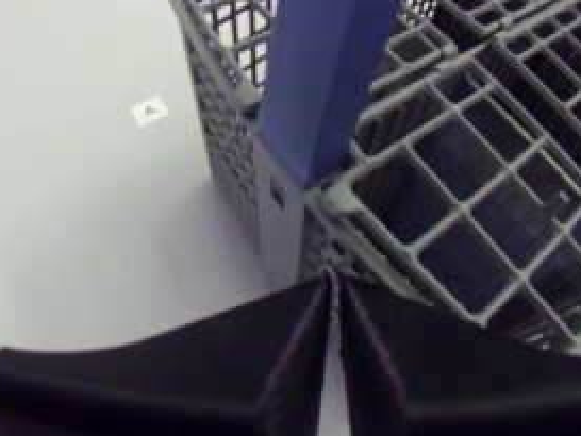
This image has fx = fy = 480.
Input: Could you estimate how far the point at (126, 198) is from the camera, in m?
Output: 0.229 m
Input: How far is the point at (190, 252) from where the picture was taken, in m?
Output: 0.219 m
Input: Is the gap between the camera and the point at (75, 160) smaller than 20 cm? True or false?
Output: false
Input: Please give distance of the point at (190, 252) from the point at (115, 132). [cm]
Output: 8.1 cm
